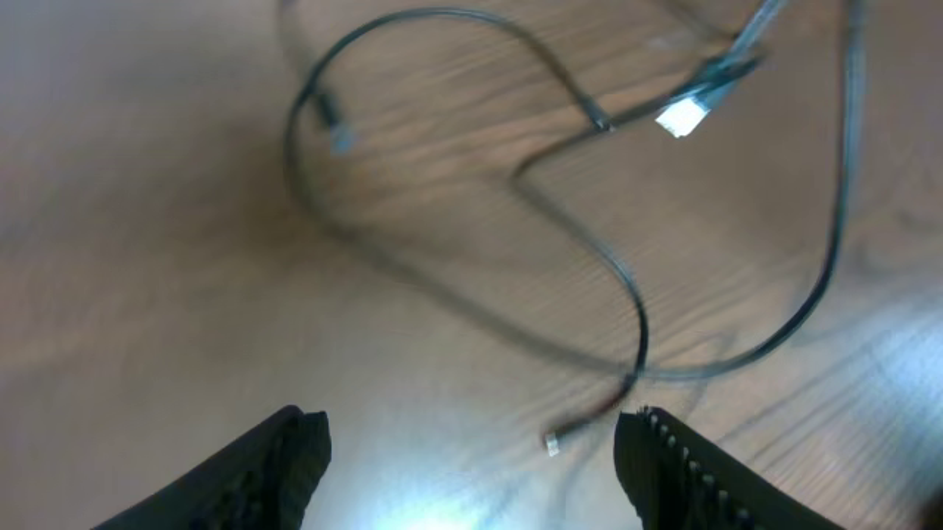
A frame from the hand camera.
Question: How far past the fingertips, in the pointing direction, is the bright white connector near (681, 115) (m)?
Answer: 0.333

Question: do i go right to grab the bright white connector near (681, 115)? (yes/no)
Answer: yes

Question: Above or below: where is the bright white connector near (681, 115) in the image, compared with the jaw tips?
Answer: above

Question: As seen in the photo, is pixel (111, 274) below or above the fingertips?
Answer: above

